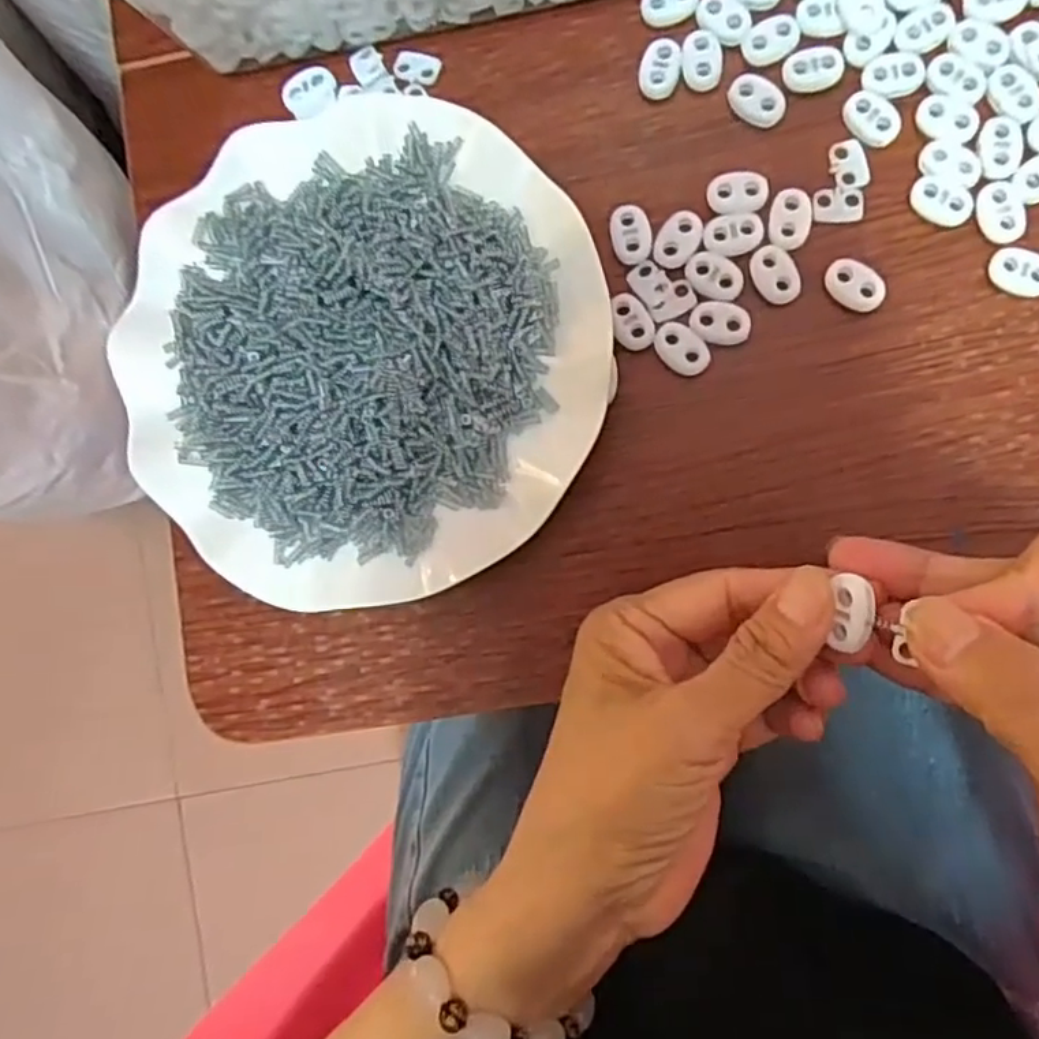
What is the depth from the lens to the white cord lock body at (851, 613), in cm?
22.0
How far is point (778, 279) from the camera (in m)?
0.292
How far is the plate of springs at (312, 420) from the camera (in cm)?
30.1
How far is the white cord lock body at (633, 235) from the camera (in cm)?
30.1
